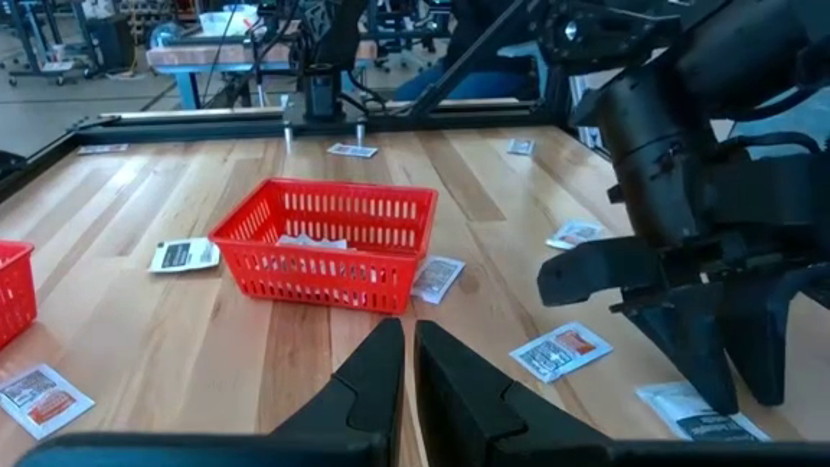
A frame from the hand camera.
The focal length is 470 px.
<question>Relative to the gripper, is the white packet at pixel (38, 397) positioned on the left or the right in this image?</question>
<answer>Left.</answer>
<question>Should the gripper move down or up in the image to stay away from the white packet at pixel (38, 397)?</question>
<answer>Up.</answer>
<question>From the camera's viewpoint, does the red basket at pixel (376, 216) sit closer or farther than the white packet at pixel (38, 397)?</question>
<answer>Farther.</answer>
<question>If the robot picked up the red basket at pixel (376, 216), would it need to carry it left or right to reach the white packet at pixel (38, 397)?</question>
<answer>Left.</answer>
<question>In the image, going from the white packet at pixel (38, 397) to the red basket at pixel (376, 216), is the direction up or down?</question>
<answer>Up.</answer>
